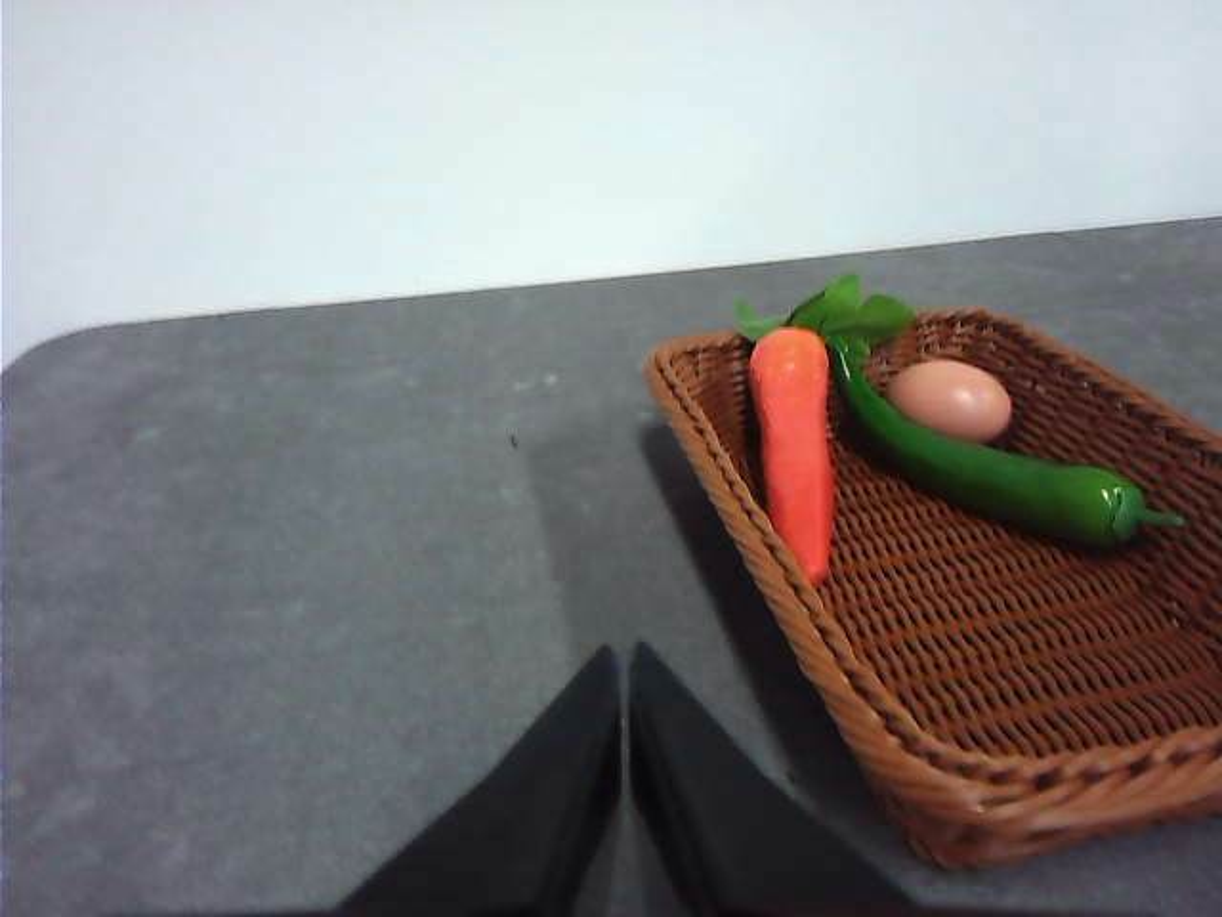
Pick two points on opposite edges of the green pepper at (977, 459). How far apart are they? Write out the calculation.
Actual size ~ 14.5 cm
Opposite edges: (840, 389), (1131, 537)
Size in the image = sqrt((1131 - 840)**2 + (537 - 389)**2) = 326 px
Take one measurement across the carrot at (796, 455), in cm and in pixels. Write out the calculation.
Actual size ~ 2.9 cm
Opposite edges: (763, 457), (830, 454)
Size in the image = sqrt((830 - 763)**2 + (457 - 454)**2) = 67 px
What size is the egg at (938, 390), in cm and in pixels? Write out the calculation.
Actual size ~ 5.6 cm
Opposite edges: (898, 373), (1008, 421)
Size in the image = sqrt((1008 - 898)**2 + (421 - 373)**2) = 120 px
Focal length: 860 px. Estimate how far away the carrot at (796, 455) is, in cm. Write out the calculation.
Depth = focal length * actual size / size in the image = 860 * 2.9 / 67 = 37.2 cm
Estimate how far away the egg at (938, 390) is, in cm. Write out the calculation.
Depth = focal length * actual size / size in the image = 860 * 5.6 / 120 = 40.1 cm
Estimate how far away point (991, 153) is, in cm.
76.4
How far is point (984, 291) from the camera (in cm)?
67.6
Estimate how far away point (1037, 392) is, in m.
0.415
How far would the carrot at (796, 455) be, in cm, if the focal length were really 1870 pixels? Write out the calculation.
Depth = focal length * actual size / size in the image = 1870 * 2.9 / 67 = 80.9 cm
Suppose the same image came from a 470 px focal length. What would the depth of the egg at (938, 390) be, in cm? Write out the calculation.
Depth = focal length * actual size / size in the image = 470 * 5.6 / 120 = 21.9 cm
